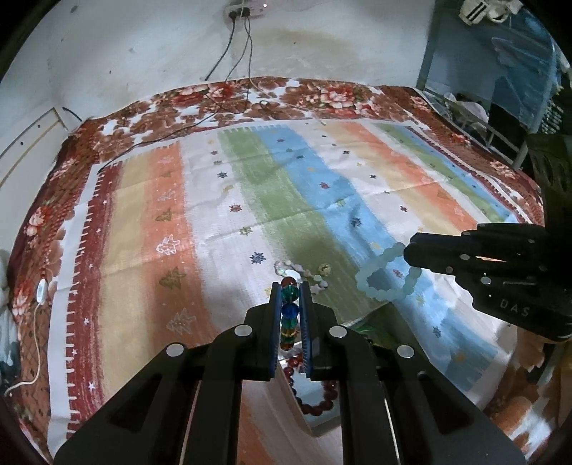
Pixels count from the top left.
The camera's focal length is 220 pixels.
Is pixel (373, 117) set back farther from the camera than pixel (431, 254)? Return a boolean.
Answer:
True
Depth-wise, how much farther is pixel (437, 89) than pixel (344, 211)? No need to be exact.
Answer:
0.68 m
Give me the depth of pixel (286, 424). No need to be exact.
Answer:
0.18 m
Is pixel (385, 133) set back farther from the camera than pixel (407, 227)? Return a boolean.
Answer:
True
need distance pixel (407, 227) to pixel (286, 424)
No need to be exact.
Answer:
0.40 m
In three-dimensional space, how far apart are pixel (344, 211) and pixel (437, 89)? No need to be exact.
Answer:
1.59 m
